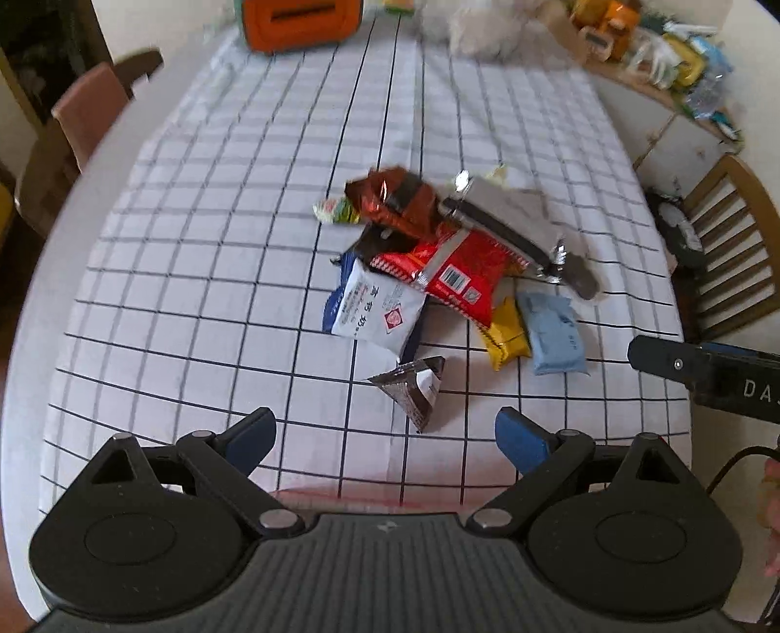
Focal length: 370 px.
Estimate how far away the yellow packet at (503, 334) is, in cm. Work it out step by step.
True size ~ 4.4 cm
Edges: (494, 308), (513, 359)
Size in pixels = sqrt((513 - 494)**2 + (359 - 308)**2) = 54 px
Depth = focal length * true size / size in pixels = 370 * 4.4 / 54 = 30.1 cm
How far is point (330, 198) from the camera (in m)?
0.342
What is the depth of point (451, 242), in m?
0.285
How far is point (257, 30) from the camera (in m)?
0.380
